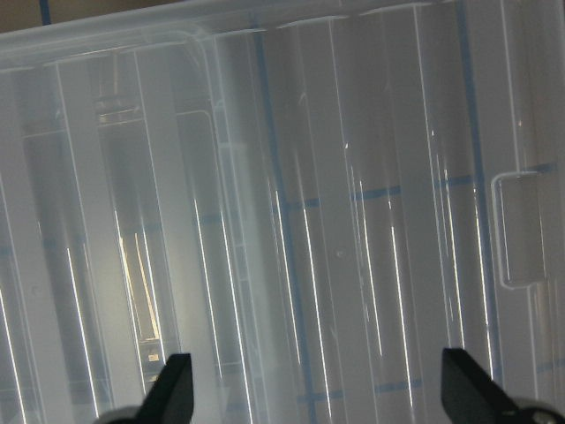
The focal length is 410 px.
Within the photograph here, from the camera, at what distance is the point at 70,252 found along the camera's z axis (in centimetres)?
50.2

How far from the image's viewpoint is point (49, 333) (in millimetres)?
512

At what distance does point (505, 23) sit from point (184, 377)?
517 millimetres

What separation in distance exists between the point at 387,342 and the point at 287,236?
18.0cm

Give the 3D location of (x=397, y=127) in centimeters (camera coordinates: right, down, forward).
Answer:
(13.3, -9.9, 48.2)

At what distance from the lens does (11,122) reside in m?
0.490

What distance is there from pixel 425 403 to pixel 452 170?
11.36 inches

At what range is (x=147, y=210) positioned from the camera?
19.47 inches

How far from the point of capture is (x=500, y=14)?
0.468 m

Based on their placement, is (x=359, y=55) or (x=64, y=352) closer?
(x=359, y=55)

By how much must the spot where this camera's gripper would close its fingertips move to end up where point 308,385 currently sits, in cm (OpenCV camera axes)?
(1.8, 15.8, 34.9)

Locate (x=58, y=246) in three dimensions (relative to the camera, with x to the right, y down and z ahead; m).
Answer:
(-0.276, 0.042, 0.502)

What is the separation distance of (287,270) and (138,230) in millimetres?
187

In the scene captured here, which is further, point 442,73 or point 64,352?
point 64,352

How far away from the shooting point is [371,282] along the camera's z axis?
1.632 feet

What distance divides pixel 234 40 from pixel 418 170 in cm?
26.3

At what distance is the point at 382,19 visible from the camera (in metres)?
0.472

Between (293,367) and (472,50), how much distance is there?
433 mm

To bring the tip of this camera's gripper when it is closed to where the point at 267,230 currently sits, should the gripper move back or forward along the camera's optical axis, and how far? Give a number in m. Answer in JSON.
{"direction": "forward", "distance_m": 0.334}

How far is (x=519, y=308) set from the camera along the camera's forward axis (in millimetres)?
496

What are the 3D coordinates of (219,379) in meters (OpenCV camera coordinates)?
(-0.081, 0.208, 0.511)

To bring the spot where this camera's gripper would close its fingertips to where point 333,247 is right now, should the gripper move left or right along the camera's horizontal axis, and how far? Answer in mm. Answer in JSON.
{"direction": "right", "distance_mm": 47}

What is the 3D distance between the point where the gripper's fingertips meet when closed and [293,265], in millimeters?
337

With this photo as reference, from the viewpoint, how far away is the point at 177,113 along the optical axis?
1.588 ft
